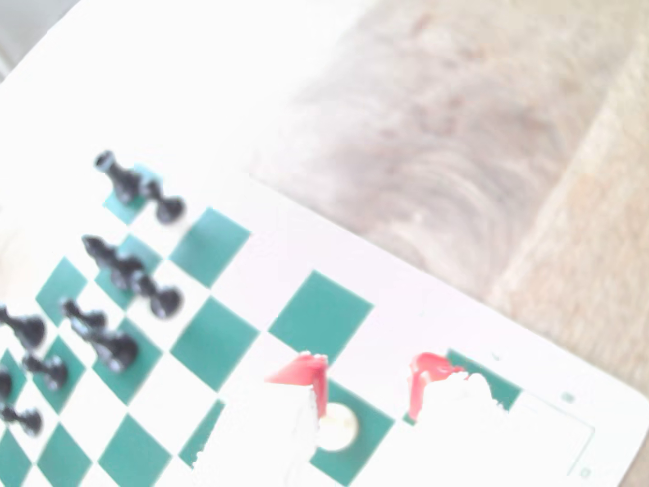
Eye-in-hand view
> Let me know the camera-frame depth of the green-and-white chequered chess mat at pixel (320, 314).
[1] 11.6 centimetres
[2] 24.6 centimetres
[2] 24.6 centimetres
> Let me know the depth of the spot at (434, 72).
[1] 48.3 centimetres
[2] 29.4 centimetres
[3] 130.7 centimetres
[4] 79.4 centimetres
[2] 29.4 centimetres
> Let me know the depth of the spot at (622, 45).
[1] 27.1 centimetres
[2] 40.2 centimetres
[1] 27.1 centimetres
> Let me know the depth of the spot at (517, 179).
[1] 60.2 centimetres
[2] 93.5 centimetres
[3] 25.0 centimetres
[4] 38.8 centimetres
[3] 25.0 centimetres
